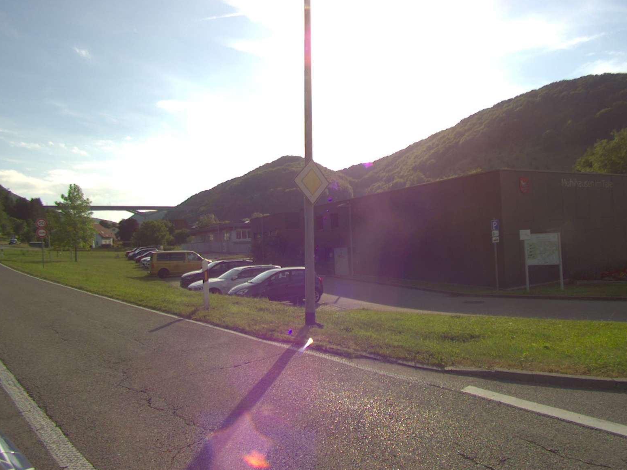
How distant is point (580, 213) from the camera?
22.4m

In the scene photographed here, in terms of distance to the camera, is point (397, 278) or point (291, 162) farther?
point (397, 278)

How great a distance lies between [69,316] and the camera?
8.22 meters

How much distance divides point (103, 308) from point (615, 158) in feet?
199

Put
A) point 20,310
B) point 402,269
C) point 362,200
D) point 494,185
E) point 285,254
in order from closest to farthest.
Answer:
point 20,310 → point 494,185 → point 402,269 → point 362,200 → point 285,254

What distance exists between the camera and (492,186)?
1975 centimetres

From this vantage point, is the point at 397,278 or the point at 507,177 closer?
the point at 507,177

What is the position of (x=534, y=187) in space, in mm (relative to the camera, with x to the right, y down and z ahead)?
(11261, -2330, 20624)

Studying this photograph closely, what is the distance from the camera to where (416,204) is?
24.5 meters

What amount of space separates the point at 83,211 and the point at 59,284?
3048 centimetres

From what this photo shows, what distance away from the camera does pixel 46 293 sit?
12.7 metres

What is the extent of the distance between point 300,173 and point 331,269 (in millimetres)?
27483

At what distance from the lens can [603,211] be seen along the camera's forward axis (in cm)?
2327

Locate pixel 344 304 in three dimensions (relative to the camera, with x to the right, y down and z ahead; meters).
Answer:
(1.25, 2.73, 16.25)

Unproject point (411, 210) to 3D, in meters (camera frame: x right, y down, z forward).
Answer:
(6.03, -1.48, 24.86)

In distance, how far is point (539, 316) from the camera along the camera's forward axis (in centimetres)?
1106

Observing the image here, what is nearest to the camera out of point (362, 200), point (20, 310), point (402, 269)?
point (20, 310)

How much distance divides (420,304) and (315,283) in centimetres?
425

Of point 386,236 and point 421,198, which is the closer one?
point 421,198

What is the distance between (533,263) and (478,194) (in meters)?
4.99

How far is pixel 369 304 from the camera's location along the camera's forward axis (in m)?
16.3

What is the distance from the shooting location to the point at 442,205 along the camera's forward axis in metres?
22.7

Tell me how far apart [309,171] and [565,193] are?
19.7 m
